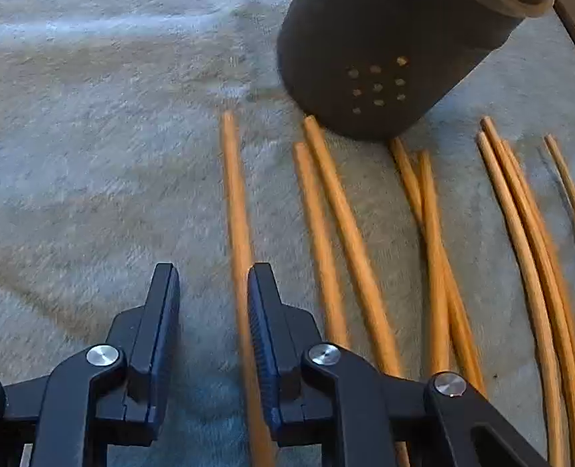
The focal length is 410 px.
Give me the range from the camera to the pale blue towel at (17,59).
13.1cm
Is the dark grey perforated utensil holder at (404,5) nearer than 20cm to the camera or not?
yes
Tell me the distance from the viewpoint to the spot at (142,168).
13.6cm
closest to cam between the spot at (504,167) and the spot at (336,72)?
the spot at (336,72)
